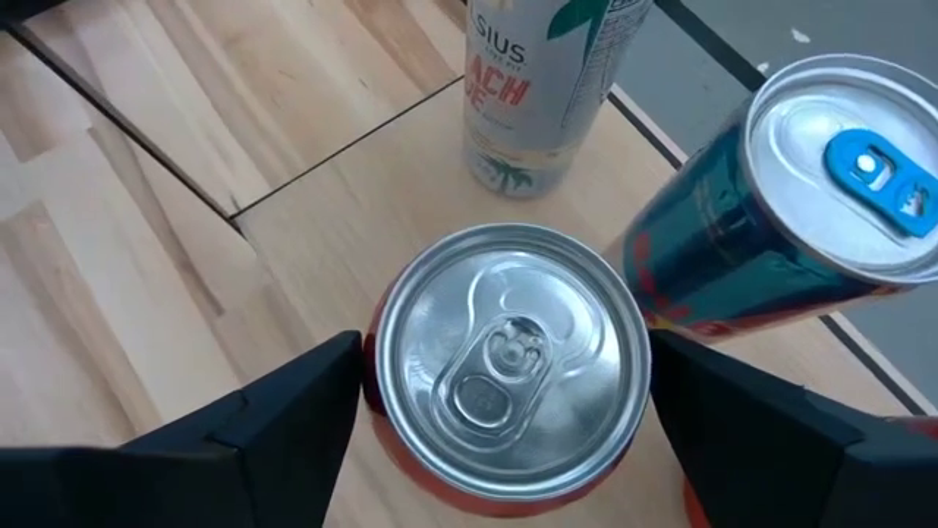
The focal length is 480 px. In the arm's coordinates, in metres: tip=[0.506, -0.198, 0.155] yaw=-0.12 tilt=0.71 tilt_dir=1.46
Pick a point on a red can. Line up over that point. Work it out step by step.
Red can: at (504, 352)
Spot straight below the gripper: (510, 347)
Offset right in the picture ≈ -0.002 m
Offset up in the picture ≈ -0.003 m
Picture right, in the arm's axes = (cos(yaw), sin(yaw)) = (cos(-0.12), sin(-0.12)) = (0.993, -0.120)
Picture up, in the arm's axes = (-sin(yaw), cos(yaw)) = (0.120, 0.993)
Move = offset right · picture right + offset up · picture up = -0.002 · (0.993, -0.120) + (-0.003) · (0.120, 0.993) = (-0.002, -0.003) m
Target = tip + move = (0.506, -0.198) + (-0.002, -0.003) = (0.504, -0.201) m
Length of the move = √((-0.002)² + (-0.003)²) = 0.004 m
Already lined up (within 0.02 m)? 0.004 < 0.02, so yes
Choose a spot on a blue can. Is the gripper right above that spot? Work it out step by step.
Blue can: at (799, 220)
Spot straight below the gripper: (510, 347)
Offset right in the picture ≈ 0.057 m
Offset up in the picture ≈ 0.021 m
Picture right, in the arm's axes = (cos(yaw), sin(yaw)) = (cos(-0.12), sin(-0.12)) = (0.993, -0.120)
Picture up, in the arm's axes = (-sin(yaw), cos(yaw)) = (0.120, 0.993)
Move = offset right · picture right + offset up · picture up = 0.057 · (0.993, -0.120) + 0.021 · (0.120, 0.993) = (0.059, 0.014) m
Target = tip + move = (0.506, -0.198) + (0.059, 0.014) = (0.565, -0.184) m
Length of the move = √(0.059² + 0.014²) = 0.061 m
Lined up (within 0.02 m)? 0.061 ≥ 0.02, so no
